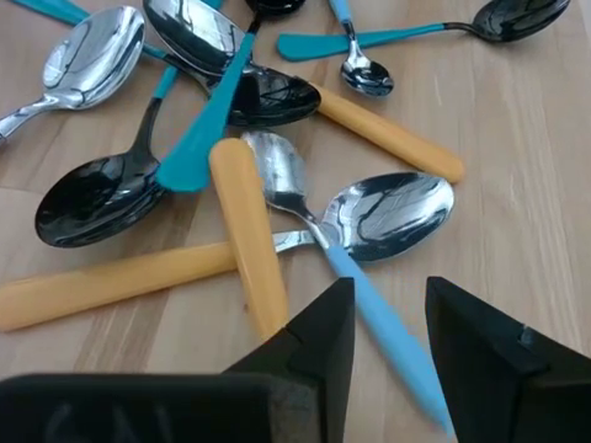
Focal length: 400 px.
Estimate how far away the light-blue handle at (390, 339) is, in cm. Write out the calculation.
Real size ≈ 1.4 cm
Opposite edges: (380, 346), (406, 328)
Apparent size = √((406 − 380)² + (346 − 328)²) = 32 px
Distance = focal length × real size ÷ apparent size = 400 × 1.4 ÷ 32 = 17.5 cm
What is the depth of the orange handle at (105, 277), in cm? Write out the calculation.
Real size ≈ 1.5 cm
Opposite edges: (102, 264), (112, 301)
Apparent size = √((112 − 102)² + (301 − 264)²) = 38 px
Distance = focal length × real size ÷ apparent size = 400 × 1.5 ÷ 38 = 15.8 cm
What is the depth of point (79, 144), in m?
0.187
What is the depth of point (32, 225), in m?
0.167
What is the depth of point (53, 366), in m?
0.146
